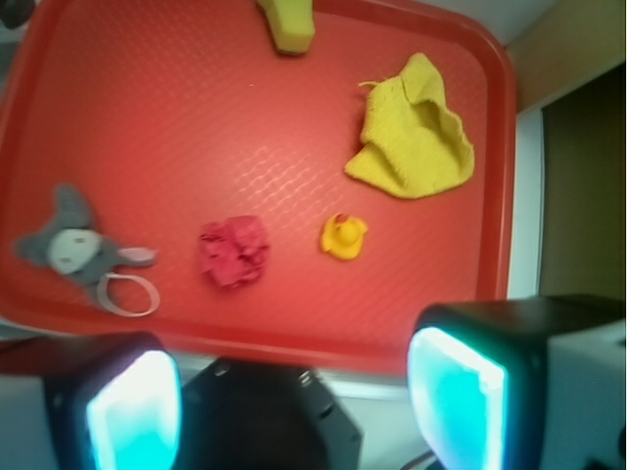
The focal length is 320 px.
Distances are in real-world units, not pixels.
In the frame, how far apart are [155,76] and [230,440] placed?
0.263 metres

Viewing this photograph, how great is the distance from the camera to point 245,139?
247mm

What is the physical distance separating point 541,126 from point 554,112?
1.6cm

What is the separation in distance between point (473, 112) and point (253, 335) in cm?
25.8

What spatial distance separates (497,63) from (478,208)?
127mm

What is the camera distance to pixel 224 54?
250 mm

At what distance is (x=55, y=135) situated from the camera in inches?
9.14

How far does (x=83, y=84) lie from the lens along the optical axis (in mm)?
237

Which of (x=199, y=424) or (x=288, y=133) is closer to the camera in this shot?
(x=199, y=424)

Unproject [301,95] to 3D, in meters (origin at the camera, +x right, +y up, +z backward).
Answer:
(0.003, 0.114, -0.253)

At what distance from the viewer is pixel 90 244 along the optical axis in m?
0.203

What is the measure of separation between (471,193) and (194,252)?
226 mm

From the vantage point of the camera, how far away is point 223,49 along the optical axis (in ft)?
0.820

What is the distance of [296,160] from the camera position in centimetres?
24.9

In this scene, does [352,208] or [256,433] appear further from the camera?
[352,208]

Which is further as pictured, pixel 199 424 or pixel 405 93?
pixel 405 93

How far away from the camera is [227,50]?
250 millimetres

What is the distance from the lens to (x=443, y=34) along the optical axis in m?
0.267

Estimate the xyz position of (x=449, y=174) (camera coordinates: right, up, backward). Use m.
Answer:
(0.121, 0.052, -0.255)

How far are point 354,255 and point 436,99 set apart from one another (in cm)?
13.3

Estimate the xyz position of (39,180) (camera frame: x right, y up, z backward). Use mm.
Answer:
(-194, 44, -229)
